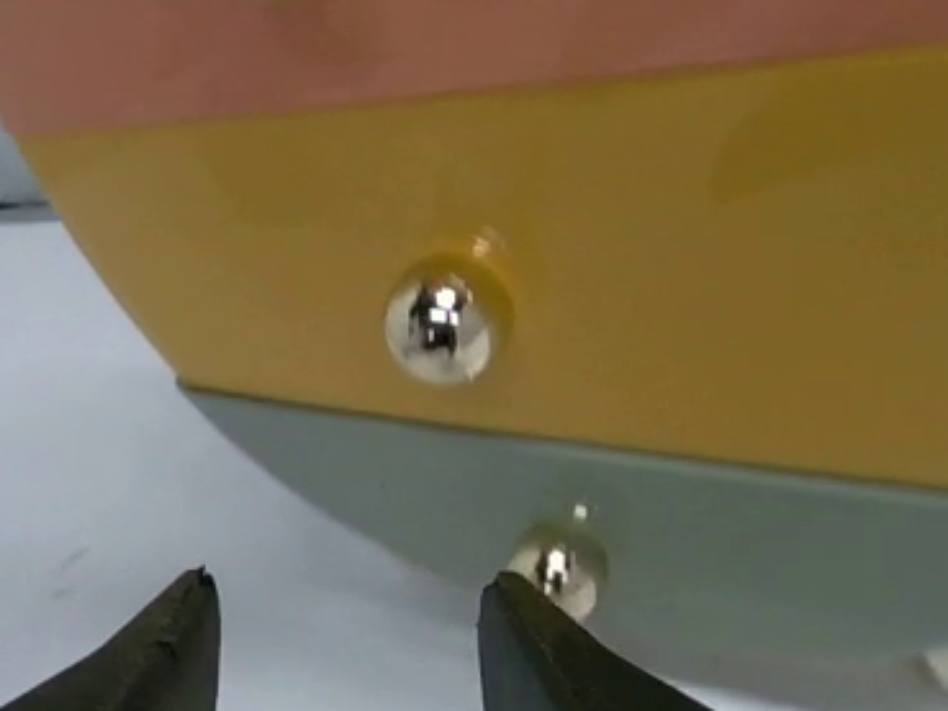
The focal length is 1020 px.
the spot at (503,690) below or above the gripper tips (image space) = below
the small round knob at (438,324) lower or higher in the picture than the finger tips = higher
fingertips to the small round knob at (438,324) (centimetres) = 5
